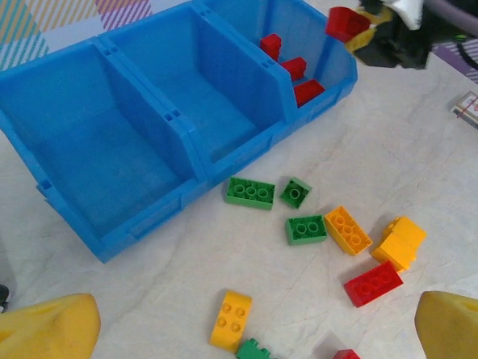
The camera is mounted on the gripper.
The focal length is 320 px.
Say right or left: where is the red lego @ 381,280 relative to the gripper jaws in the photo?

right

Across the image, toward the red lego @ 381,280, which way does the green brick @ 305,230 need to go? Left or right?

right

Pretend the robot grabs the yellow brick @ 230,324 and brings it to the red lego @ 381,280. Does the gripper carry it left or right in the frame?

right

Would the fingertips end up short of the red lego @ 381,280 if the gripper moved forward exactly 110 mm? Return a boolean.

true

Which vertical direction in the frame gets the yellow brick @ 230,324 over to the green brick @ 305,230?

up

